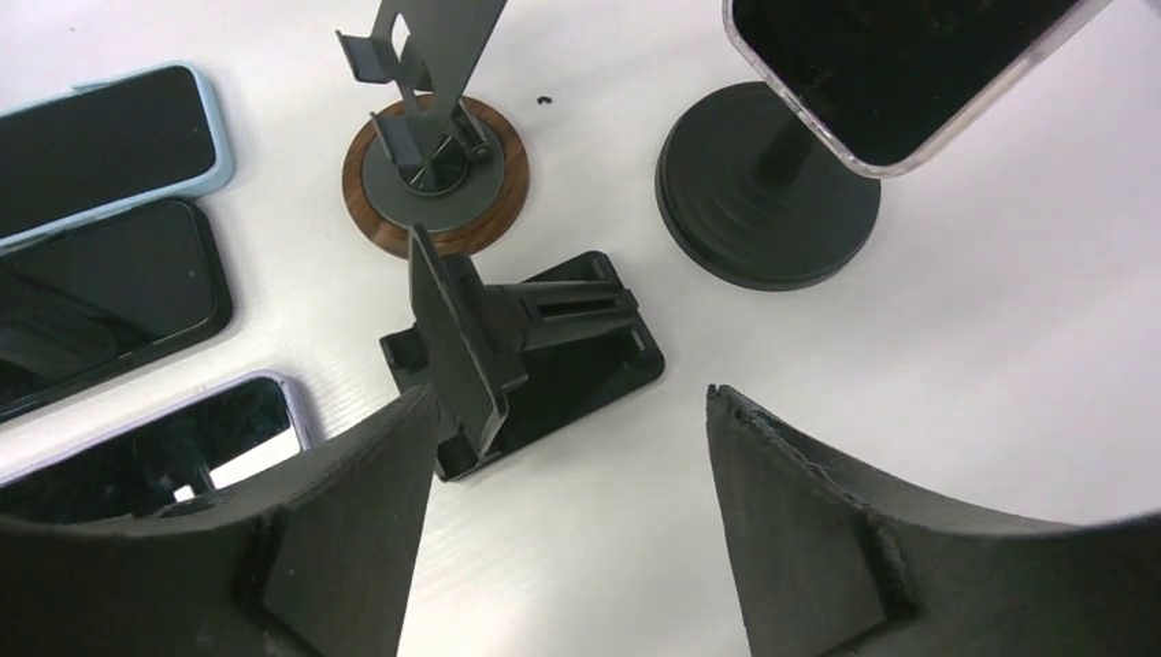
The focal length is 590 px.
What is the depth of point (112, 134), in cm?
29.3
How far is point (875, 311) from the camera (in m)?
0.288
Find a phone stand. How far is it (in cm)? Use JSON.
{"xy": [477, 348], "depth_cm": 17.9}
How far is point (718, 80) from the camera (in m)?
0.322
